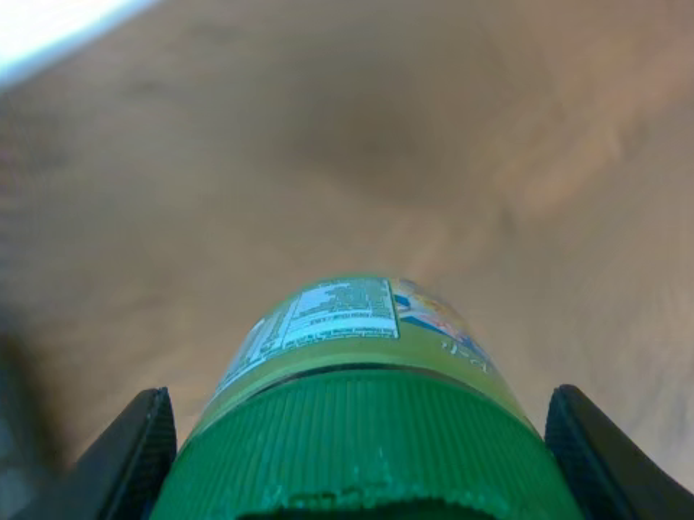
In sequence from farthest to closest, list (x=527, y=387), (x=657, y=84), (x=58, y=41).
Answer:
(x=58, y=41)
(x=657, y=84)
(x=527, y=387)

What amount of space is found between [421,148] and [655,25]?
0.216 meters

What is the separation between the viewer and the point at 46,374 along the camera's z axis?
1.205 feet

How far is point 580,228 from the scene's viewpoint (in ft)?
1.104

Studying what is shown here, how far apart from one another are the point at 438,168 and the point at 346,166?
7.2cm

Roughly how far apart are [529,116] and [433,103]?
7.7 cm

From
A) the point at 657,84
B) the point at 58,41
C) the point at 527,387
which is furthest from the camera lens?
the point at 58,41

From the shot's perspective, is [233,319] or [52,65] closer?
[233,319]

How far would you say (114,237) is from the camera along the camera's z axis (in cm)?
38.3

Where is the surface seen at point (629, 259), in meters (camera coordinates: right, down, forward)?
(0.206, -0.001, 0.328)

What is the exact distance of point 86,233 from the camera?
1.271 ft

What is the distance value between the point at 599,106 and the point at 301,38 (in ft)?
0.818

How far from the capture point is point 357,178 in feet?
1.204

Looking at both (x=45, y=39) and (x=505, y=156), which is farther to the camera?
(x=45, y=39)

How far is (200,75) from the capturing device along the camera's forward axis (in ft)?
1.325

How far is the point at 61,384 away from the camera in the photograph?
14.33 inches

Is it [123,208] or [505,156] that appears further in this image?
[123,208]

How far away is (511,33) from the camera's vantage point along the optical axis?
0.375 m

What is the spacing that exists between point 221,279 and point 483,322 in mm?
198

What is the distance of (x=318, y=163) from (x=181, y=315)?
157mm

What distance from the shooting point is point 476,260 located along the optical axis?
342 millimetres

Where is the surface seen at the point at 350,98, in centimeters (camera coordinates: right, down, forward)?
(0.4, -13.1, 38.1)

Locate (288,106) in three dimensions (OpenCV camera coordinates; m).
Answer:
(-0.047, -0.126, 0.387)
